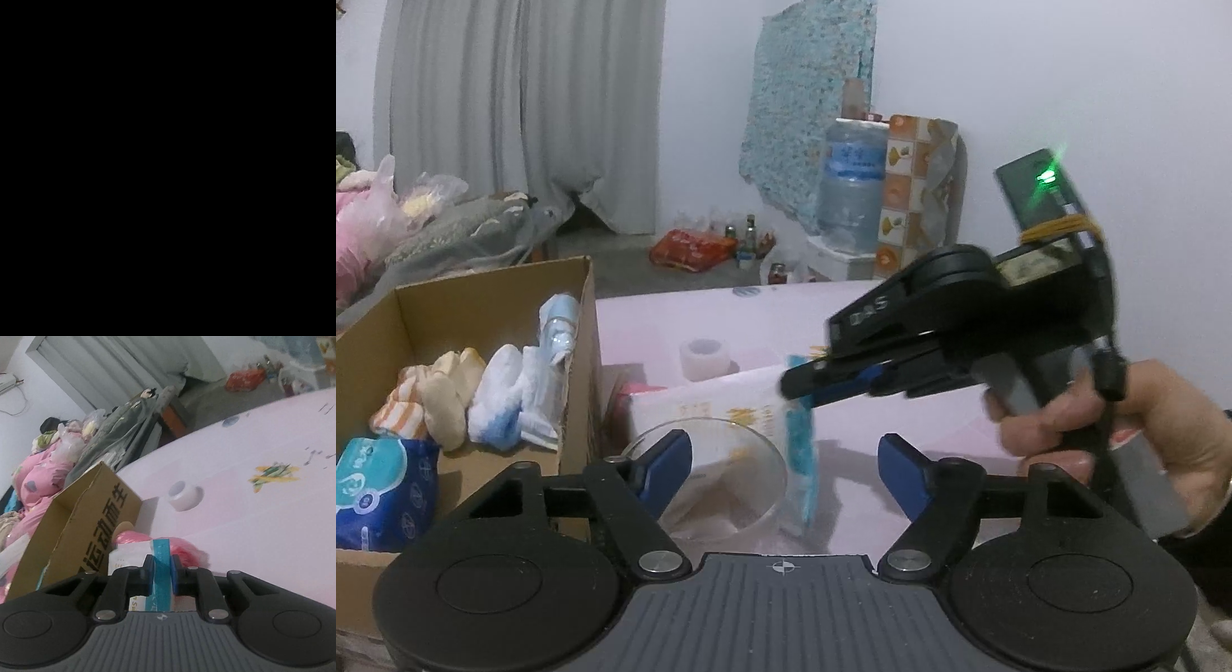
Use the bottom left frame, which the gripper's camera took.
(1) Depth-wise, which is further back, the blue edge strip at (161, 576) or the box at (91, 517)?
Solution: box
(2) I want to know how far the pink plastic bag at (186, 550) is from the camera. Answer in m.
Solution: 0.190
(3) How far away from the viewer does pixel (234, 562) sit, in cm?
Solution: 18.3
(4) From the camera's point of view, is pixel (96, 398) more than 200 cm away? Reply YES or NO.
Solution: YES
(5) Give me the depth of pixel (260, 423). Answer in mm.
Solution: 301
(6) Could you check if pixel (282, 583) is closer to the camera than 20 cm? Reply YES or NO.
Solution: YES
